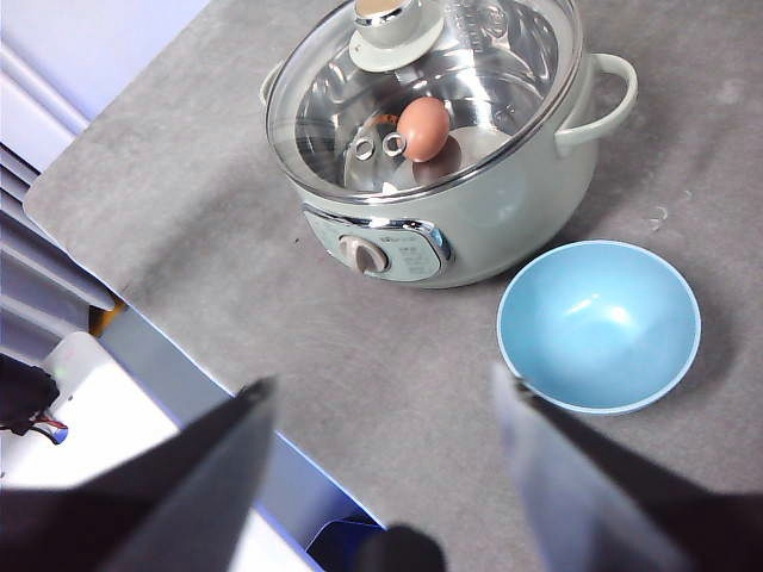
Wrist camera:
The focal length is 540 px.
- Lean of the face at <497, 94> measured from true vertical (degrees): 22
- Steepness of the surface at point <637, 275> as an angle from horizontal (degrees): 68
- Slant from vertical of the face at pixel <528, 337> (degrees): 33
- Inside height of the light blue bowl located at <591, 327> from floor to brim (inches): 1.9
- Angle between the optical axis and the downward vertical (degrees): 36
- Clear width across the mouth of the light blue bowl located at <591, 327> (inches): 4.3
